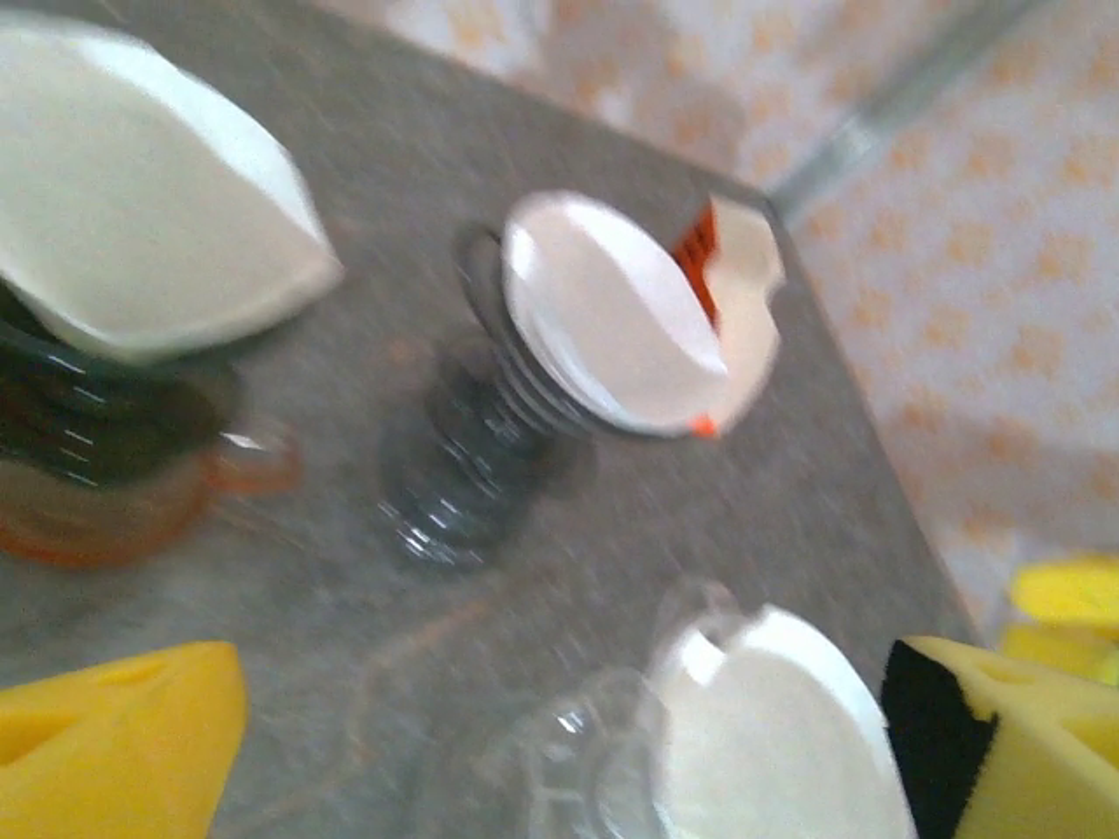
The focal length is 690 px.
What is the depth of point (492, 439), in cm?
31.5
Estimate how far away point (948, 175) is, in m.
0.768
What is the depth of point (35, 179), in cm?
16.6
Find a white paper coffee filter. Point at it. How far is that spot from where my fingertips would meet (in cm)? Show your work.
Where the fingertips would meet: at (559, 675), depth ≈ 9.4 cm
White paper coffee filter: at (604, 306), depth ≈ 26.4 cm
Forward = object depth - fingertip depth = 26.4 - 9.4 = 17.0 cm
Right of the fingertips ≈ 1.9 cm
Down from the fingertips ≈ -7.9 cm
Straight-line distance = sqrt(forward^2 + right^2 + down^2) = sqrt(17.0^2 + 1.9^2 + (-7.9)^2) = 18.8 cm
